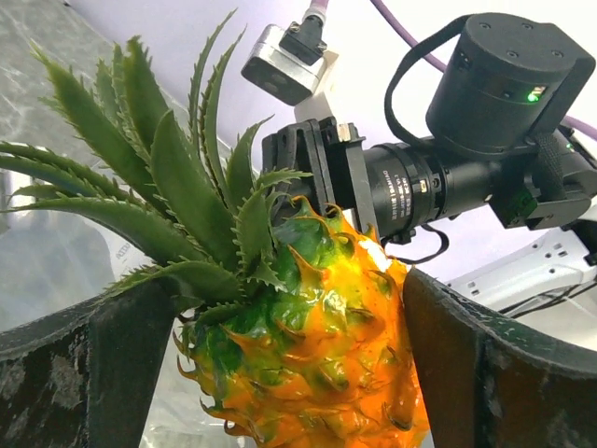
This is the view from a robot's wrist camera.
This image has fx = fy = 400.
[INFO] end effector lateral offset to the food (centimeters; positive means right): +0.3
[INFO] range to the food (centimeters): 11.3
